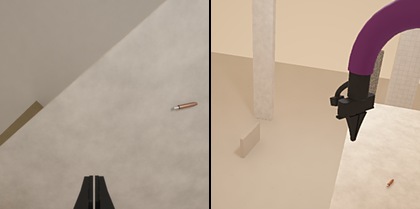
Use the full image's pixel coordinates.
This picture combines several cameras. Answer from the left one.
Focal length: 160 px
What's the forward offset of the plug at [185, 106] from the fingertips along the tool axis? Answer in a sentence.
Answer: The gripper's remaining advance to be level with the plug at [185, 106] is 219 mm.
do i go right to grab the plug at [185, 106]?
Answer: Yes
